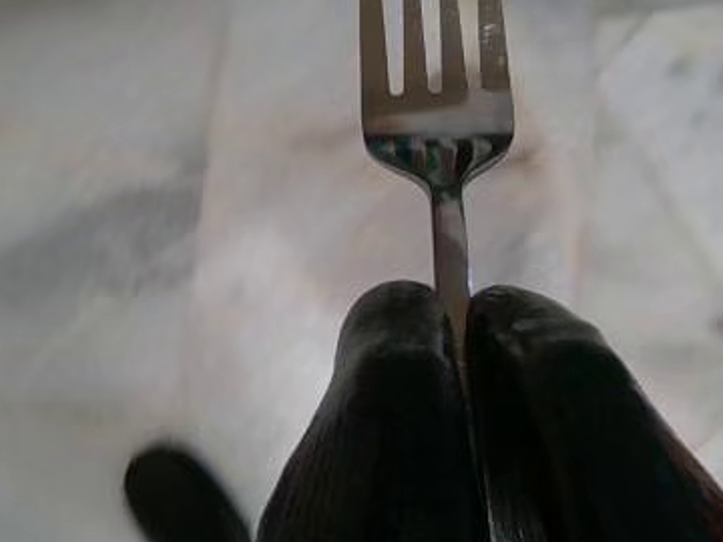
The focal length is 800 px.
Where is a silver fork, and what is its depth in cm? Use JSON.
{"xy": [440, 135], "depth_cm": 12.4}
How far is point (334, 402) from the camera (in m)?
0.071
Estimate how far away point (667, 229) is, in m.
0.709
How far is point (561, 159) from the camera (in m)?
0.698
